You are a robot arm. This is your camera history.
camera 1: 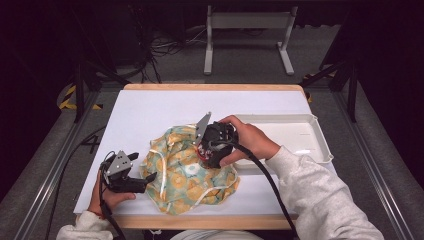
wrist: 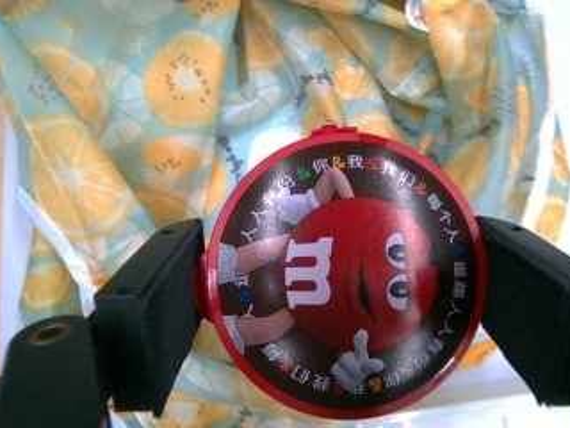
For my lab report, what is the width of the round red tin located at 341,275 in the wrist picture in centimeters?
6.3 centimeters.
